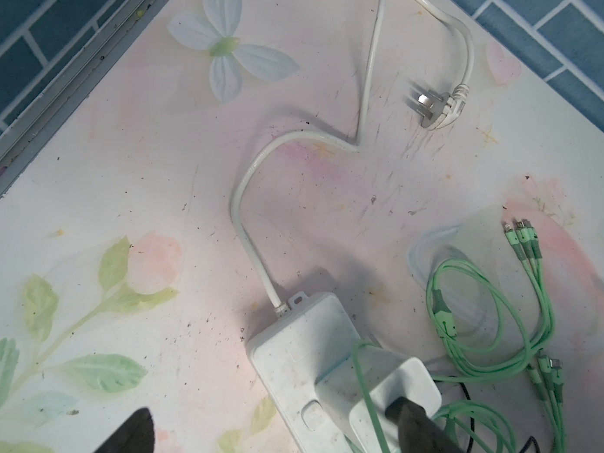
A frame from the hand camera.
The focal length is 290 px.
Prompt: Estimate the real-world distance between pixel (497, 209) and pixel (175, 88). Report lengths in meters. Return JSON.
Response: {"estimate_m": 0.342}

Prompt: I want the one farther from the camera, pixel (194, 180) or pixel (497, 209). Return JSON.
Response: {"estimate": "pixel (497, 209)"}

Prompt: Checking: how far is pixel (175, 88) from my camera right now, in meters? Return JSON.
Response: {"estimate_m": 0.253}

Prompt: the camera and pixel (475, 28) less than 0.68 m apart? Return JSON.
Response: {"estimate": true}

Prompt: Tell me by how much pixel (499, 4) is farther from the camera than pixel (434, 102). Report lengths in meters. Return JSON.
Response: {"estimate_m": 0.081}

